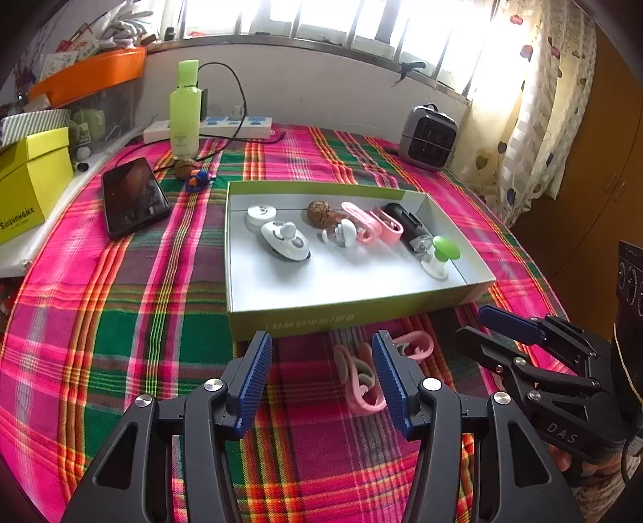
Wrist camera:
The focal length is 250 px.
Give me the range from the camera to the tray near [354, 318].
Answer:
6.5 inches
Give me the range from the camera to the spot at [138, 362].
Answer:
4.8 inches
Give me the range from the camera to the spot at [465, 373].
Answer:
6.6 inches
Give me the range from the camera to the spot at [115, 187].
Answer:
8.3 inches
Give me the range from the camera to the spot at [525, 297].
Answer:
10.1 inches
Give me the range from the camera to the spot at [173, 100].
Answer:
9.1 inches
Distance, the tray near [354, 318] to the spot at [465, 373]?
Answer:
4.3 inches
